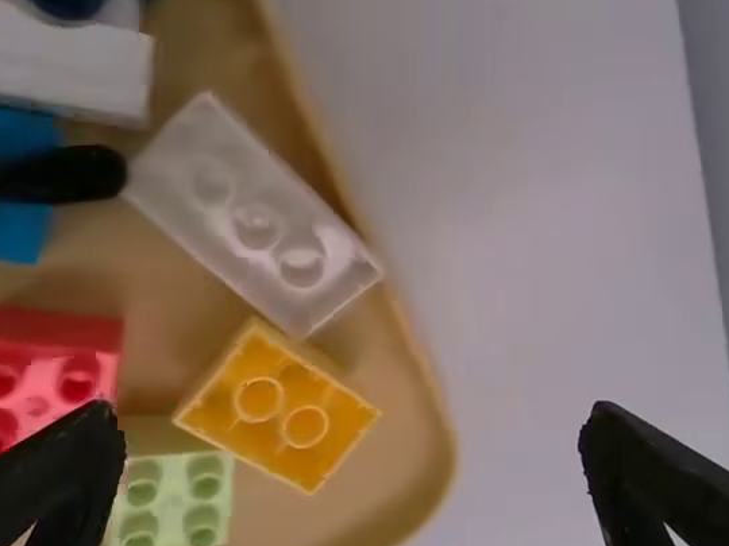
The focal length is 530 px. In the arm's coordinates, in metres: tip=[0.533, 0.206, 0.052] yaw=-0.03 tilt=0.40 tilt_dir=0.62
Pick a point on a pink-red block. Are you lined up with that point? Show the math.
Pink-red block: at (35, 379)
Going straight down, the gripper lands at: (289, 333)
Offset right in the image ~ -0.060 m
Offset up in the image ~ -0.003 m
Image right, in the arm's axes = (cos(yaw), sin(yaw)) = (cos(-0.03), sin(-0.03)) = (1.000, -0.030)
Image up, in the arm's axes = (-sin(yaw), cos(yaw)) = (0.030, 1.000)
Move = offset right * image right + offset up * image up = -0.060 * (1.000, -0.030) + (-0.003) * (0.030, 1.000) = (-0.060, -0.001) m
Goal = tip + move = (0.533, 0.206) + (-0.060, -0.001) = (0.473, 0.205) m
Length of the move = sqrt((-0.060)**2 + (-0.001)**2) = 0.060 m
Lined up (within 0.02 m)? 0.060 >= 0.02, so no
